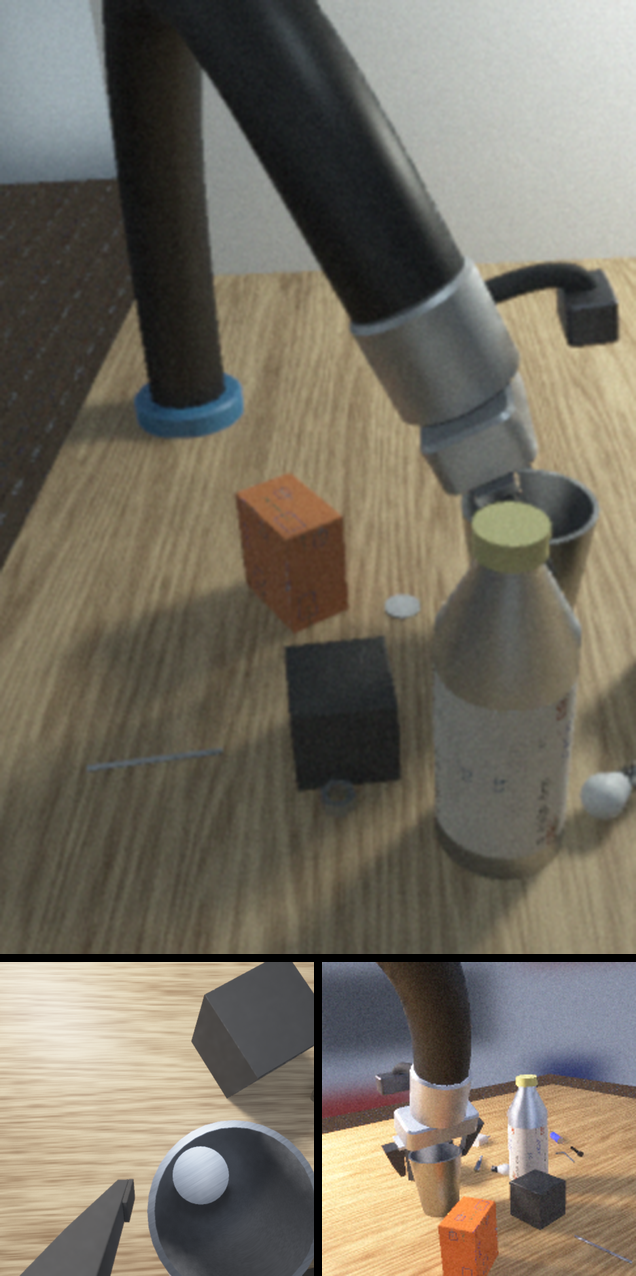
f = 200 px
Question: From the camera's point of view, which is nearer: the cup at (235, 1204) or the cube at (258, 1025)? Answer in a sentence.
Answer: Comparing how far the cup at (235, 1204) and the cube at (258, 1025) are from the camera, the nearer is the cube.

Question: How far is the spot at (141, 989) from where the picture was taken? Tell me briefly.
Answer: The scene depth at the spot at (141, 989) is 0.188m.

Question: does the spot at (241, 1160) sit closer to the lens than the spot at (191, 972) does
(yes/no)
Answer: Yes

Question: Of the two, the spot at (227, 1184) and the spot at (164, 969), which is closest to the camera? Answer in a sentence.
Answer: Depth-wise, of the spot at (227, 1184) and the spot at (164, 969), the nearer is the spot at (227, 1184).

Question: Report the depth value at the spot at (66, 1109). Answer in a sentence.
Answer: Looking through the camera, the spot at (66, 1109) is about 0.180m away.

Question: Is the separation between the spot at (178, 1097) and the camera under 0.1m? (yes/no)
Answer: No

